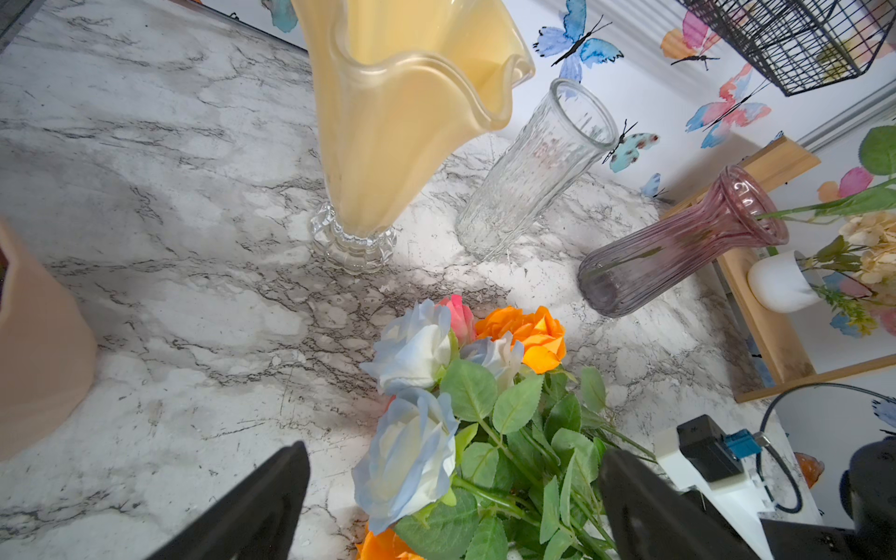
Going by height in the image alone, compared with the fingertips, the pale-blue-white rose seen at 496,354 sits higher.
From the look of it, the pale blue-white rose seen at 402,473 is 168 mm from the camera.
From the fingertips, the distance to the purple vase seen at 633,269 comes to 395 mm.
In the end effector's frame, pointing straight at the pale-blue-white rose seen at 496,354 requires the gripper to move down.
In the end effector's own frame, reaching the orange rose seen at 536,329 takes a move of 79 mm right, 79 mm down and 183 mm forward.
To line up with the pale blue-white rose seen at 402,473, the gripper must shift left.
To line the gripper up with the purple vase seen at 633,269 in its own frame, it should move 234 mm right and 78 mm down.
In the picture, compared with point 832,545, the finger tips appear higher.
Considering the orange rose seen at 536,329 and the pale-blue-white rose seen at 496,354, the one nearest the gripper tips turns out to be the pale-blue-white rose.
